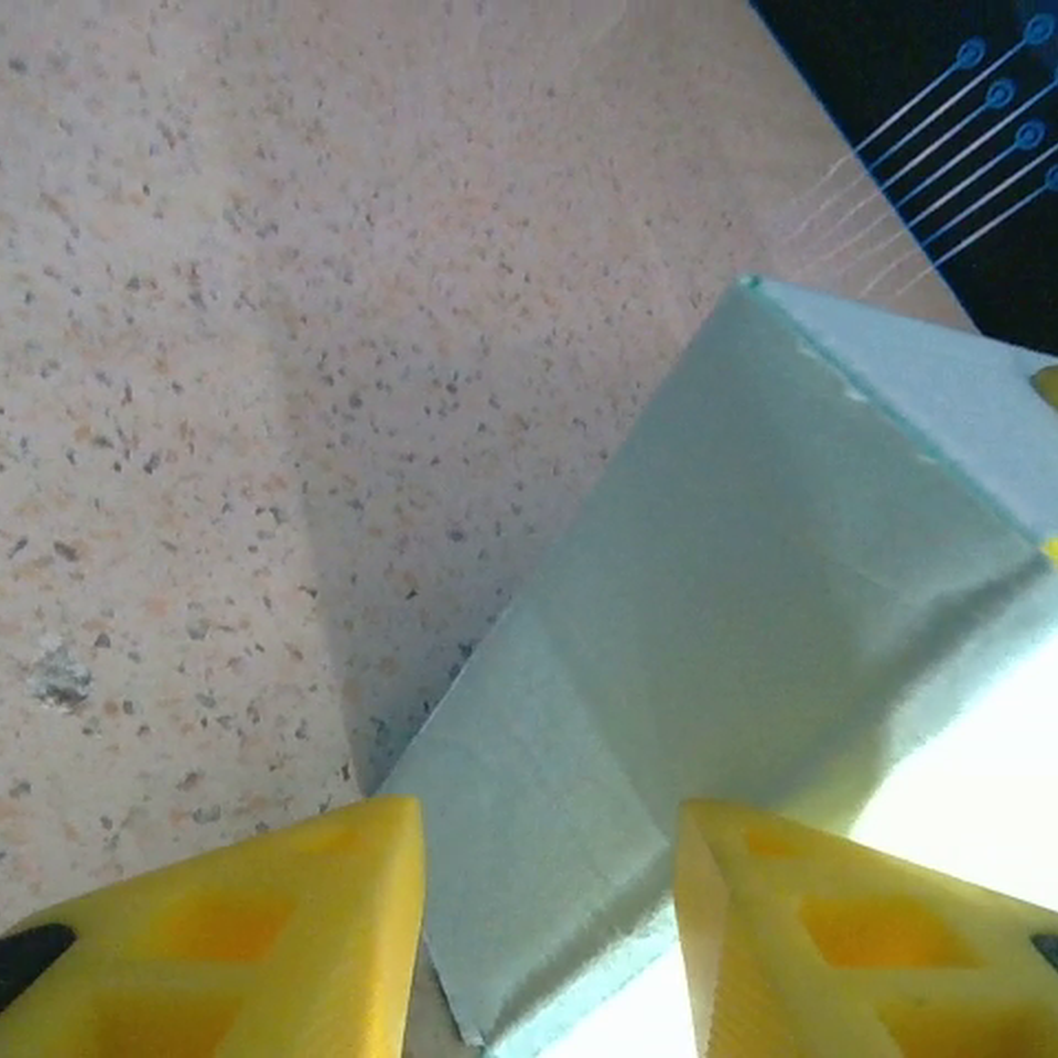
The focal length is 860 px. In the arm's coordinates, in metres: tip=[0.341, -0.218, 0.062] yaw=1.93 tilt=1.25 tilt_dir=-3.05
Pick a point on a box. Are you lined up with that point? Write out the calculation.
Box: pixel (803, 574)
Going straight down, the gripper lands at: (324, 933)
Error right in the picture ≈ 0.004 m
Error up in the picture ≈ 0.018 m
Picture right, in the arm's axes = (cos(yaw), sin(yaw)) = (cos(1.93), sin(1.93)) = (-0.352, 0.936)
Picture up, in the arm's axes = (-sin(yaw), cos(yaw)) = (-0.936, -0.352)
Move = error right × picture right + error up × picture up = 0.004 × (-0.352, 0.936) + 0.018 × (-0.936, -0.352) = (-0.018, -0.003) m
New position = tip + move = (0.341, -0.218) + (-0.018, -0.003) = (0.323, -0.221) m
Distance to move = √((-0.018)² + (-0.003)²) = 0.018 m
Lined up (within 0.02 m)? 0.018 < 0.02, so yes
